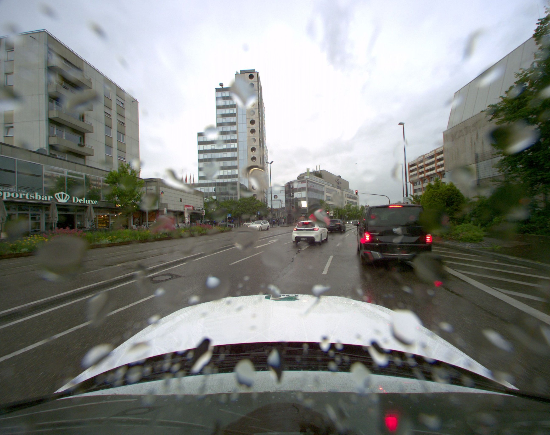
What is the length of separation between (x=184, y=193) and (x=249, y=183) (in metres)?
41.3

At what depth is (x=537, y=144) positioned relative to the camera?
11.7 meters

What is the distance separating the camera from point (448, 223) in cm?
1088

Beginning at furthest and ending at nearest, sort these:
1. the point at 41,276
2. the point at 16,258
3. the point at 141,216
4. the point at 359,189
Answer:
the point at 359,189
the point at 141,216
the point at 16,258
the point at 41,276

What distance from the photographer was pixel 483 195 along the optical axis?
667 inches

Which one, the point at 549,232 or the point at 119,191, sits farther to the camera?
the point at 119,191

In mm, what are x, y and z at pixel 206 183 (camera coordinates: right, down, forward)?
(-27698, -12411, 78303)

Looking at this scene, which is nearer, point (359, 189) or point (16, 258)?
point (16, 258)

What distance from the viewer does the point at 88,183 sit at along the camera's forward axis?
25.9 meters

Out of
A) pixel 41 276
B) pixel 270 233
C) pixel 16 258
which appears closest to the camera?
pixel 41 276

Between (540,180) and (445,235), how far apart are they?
7496 mm

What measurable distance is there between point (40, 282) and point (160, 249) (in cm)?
601

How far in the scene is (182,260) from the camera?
7.90 metres

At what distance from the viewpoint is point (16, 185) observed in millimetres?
17366

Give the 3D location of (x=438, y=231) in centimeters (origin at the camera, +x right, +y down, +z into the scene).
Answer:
(919, 86, 1189)

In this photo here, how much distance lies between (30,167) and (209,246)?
20138mm

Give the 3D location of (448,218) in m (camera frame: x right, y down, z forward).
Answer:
(9.68, 0.15, 11.77)

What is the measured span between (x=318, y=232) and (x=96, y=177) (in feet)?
91.3

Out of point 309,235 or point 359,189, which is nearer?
point 309,235

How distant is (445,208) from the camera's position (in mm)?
11978

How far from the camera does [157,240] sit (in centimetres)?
1604

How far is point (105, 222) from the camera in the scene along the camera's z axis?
96.7 ft

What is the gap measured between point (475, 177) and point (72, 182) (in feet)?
144
